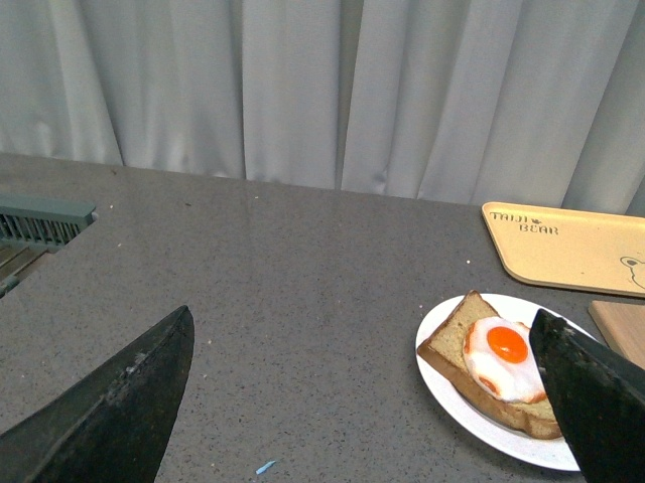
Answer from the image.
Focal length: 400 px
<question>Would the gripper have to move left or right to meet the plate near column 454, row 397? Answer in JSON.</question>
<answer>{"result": "right"}</answer>
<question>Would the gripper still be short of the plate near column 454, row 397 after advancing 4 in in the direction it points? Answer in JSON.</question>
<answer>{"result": true}</answer>
